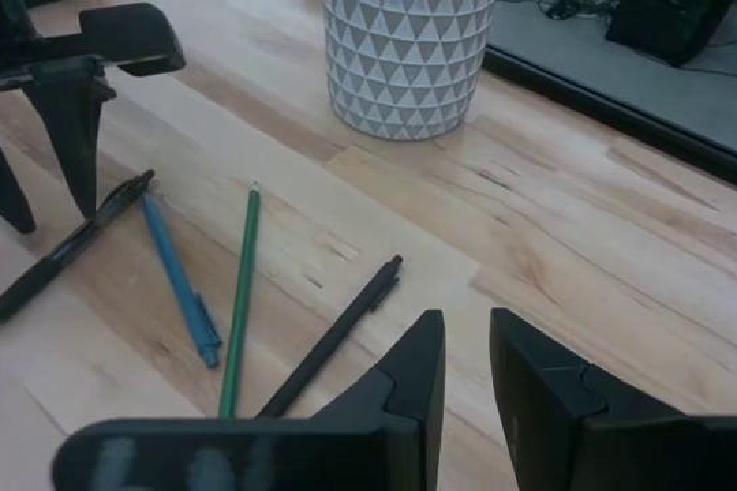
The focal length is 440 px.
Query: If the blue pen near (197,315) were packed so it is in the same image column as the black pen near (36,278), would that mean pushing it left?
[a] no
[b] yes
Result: b
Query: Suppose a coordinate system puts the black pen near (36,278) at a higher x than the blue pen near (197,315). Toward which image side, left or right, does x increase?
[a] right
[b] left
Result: b
